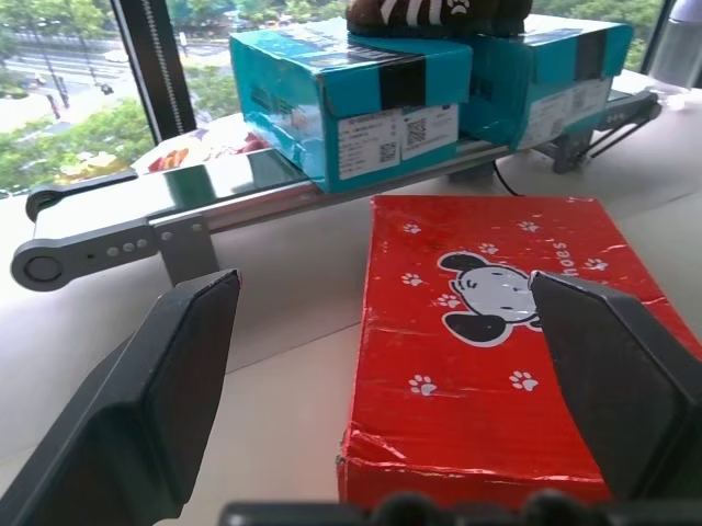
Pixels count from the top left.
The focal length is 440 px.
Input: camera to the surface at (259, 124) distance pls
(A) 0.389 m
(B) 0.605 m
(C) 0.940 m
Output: A
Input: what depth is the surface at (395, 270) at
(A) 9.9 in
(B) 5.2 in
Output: A
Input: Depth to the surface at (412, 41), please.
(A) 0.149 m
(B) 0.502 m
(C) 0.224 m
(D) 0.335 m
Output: D
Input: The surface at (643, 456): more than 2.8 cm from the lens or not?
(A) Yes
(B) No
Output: A
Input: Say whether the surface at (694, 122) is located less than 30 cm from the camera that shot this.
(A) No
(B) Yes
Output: A
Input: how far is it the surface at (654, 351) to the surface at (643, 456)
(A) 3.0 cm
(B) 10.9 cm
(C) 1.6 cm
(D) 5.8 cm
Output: C
